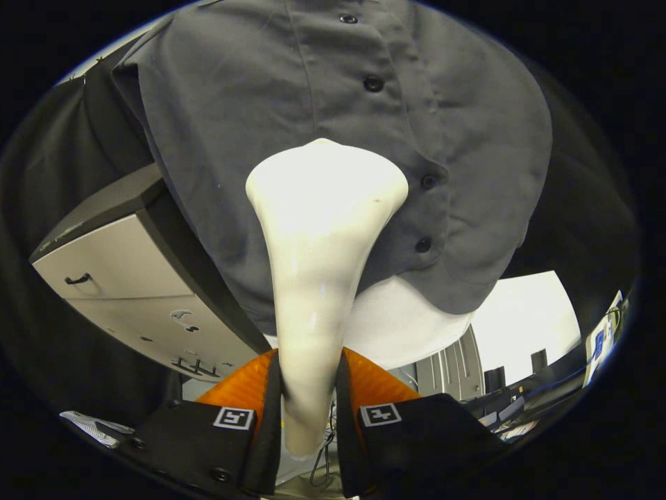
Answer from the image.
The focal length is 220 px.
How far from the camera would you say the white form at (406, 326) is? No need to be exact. 29 cm
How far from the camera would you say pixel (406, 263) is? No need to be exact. 23 cm
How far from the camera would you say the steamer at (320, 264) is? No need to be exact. 11 cm
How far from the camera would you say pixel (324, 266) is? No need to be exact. 11 cm
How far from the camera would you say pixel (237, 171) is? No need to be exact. 17 cm
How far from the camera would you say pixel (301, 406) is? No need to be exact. 10 cm
